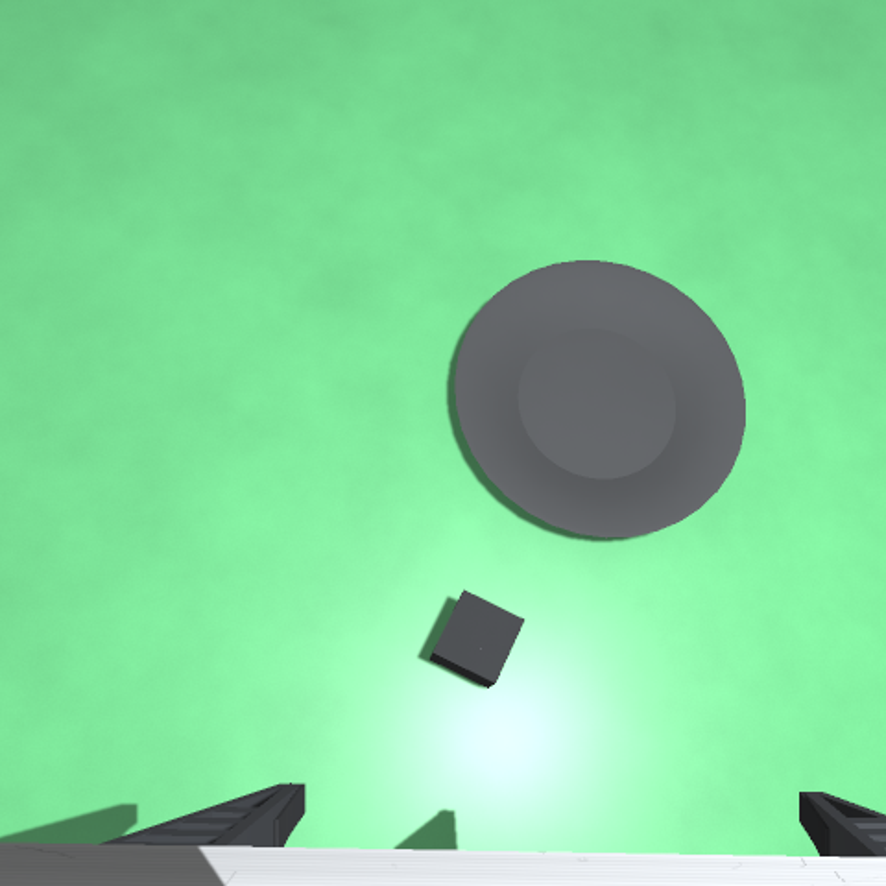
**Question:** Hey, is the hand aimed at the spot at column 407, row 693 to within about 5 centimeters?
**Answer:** No

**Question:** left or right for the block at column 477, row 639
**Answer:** Left

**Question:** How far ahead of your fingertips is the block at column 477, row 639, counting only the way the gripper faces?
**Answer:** About 22.2 centimeters

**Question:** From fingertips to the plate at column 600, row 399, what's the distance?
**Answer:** About 30.6 centimeters

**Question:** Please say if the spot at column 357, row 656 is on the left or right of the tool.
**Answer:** Left

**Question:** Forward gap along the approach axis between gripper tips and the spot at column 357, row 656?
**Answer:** About 23.8 centimeters

